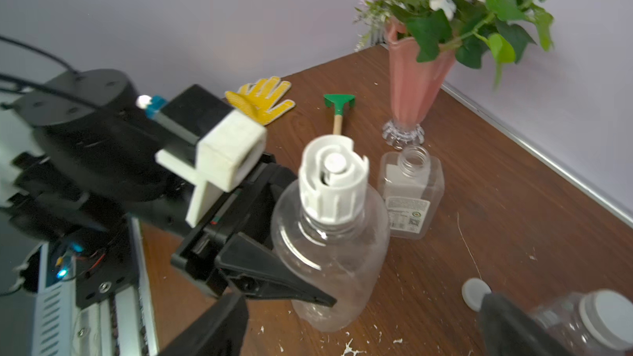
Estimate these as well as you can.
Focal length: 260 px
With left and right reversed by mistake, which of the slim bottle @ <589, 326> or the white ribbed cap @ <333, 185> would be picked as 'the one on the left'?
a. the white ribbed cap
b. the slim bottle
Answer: b
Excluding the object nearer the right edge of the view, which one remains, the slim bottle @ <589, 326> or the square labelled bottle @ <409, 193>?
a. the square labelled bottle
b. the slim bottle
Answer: a
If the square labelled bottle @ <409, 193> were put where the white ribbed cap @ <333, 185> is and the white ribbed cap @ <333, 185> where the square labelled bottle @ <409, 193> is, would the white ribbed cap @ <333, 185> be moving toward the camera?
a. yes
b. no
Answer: b
